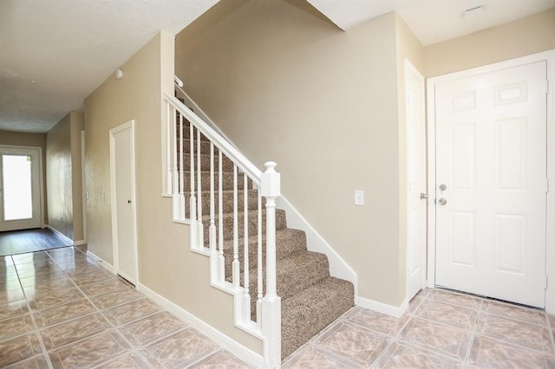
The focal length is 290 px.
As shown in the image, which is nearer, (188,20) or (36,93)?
(188,20)

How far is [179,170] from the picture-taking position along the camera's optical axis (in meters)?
2.55

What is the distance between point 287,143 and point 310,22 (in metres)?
1.19

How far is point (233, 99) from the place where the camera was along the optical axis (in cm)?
362

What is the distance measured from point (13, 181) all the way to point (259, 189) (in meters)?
8.05

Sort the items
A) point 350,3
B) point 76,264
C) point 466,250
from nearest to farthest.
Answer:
point 350,3, point 466,250, point 76,264

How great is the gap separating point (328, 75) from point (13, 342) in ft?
10.6

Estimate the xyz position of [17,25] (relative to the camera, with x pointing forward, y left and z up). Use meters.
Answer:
(2.44, 2.20, 1.35)

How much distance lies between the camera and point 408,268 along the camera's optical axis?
97.2 inches

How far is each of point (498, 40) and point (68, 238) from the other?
284 inches

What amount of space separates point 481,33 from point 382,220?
6.32 ft

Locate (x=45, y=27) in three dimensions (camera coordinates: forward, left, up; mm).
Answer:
(2480, 2002, 1358)

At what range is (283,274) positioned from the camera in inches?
87.4

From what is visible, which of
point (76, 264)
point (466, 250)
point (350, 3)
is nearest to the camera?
point (350, 3)

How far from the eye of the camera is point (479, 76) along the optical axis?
2609mm

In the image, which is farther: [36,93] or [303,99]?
[36,93]

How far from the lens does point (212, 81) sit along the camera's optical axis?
3.97 meters

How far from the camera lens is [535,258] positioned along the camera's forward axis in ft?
7.91

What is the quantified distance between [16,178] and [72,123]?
3.17 metres

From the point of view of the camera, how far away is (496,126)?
2.54 meters

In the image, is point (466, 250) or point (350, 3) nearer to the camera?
point (350, 3)

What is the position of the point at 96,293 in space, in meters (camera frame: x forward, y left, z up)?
(2.96, 1.86, -1.12)

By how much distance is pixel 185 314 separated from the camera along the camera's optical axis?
91.7 inches
